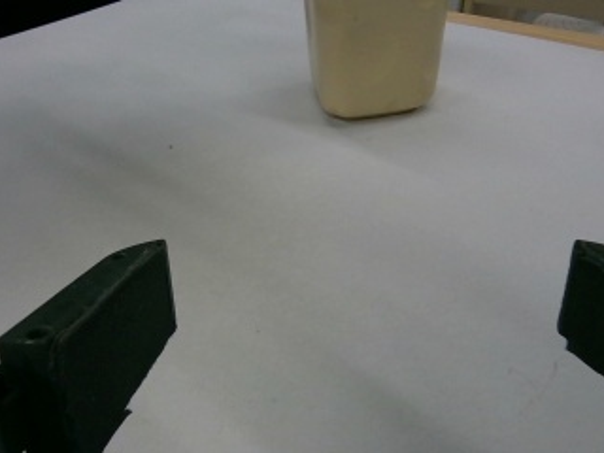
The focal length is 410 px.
The point at x=114, y=53 — depth in centimetres?
Answer:
about 42.1 cm
Estimate the camera's range to the cup at x=376, y=51. Measure in centimetres.
Answer:
about 24.8 cm
How far away does the point at x=418, y=23 sit from the point where this was shot in centimetres?
Answer:
about 23.9 cm
Need depth of the point at x=134, y=108 from the camera. Measure in centimetres.
Answer:
about 33.2 cm
What depth would a depth sensor at the camera report for the point at x=302, y=374 in centimetres?
Answer:
about 15.8 cm
Where along the depth axis is the point at x=238, y=144, counting from the camera in centimetres?
Answer:
about 27.9 cm
